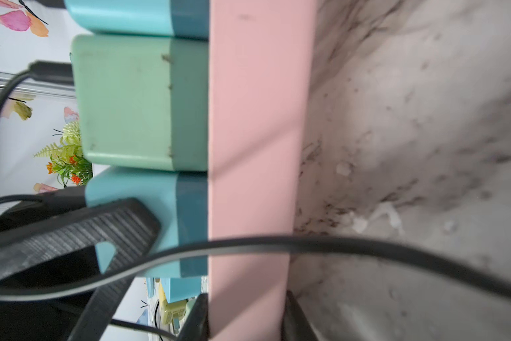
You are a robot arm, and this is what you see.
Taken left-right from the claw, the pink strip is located 0.5 cm to the right.
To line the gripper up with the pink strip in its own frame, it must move 9.7 cm up.
